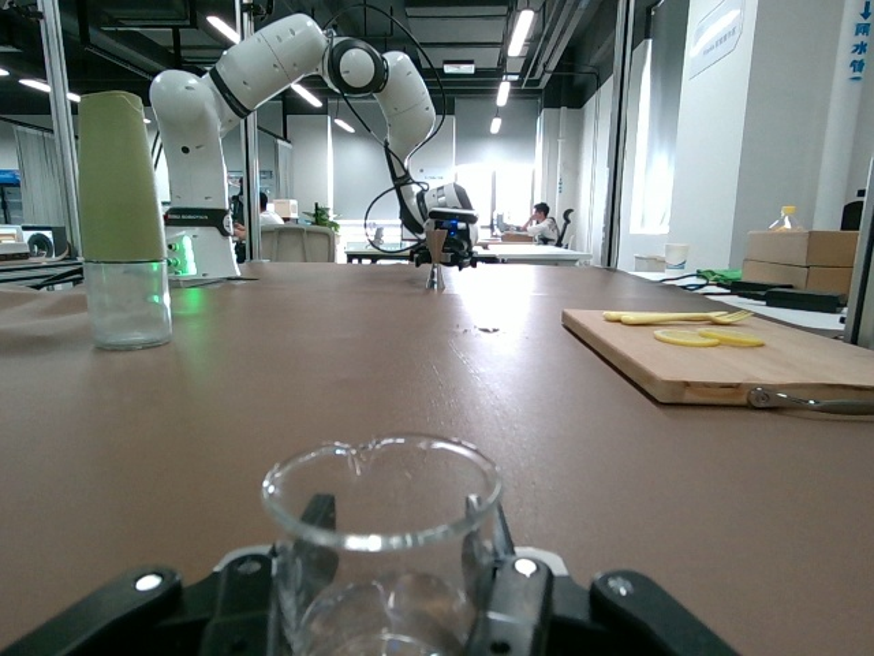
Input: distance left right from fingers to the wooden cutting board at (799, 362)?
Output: Right: 30.1 cm.
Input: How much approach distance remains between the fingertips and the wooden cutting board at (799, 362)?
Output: 25.5 cm.
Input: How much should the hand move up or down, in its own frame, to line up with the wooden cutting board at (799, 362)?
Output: Up: 0.4 cm.
